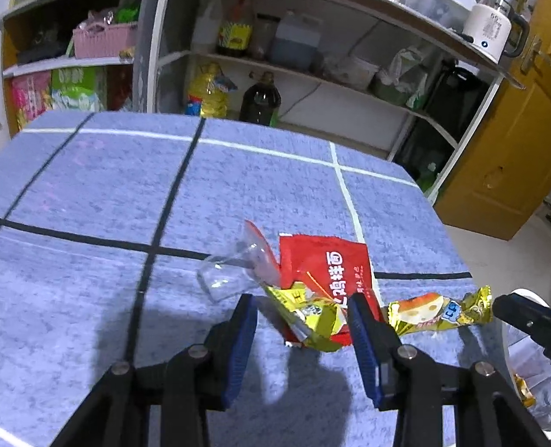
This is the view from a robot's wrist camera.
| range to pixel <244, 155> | 28.0cm |
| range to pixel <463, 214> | 100.9cm |
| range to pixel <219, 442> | 9.8cm |
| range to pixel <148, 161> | 23.6cm |
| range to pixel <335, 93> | 104.5cm |
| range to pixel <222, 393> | 6.3cm |
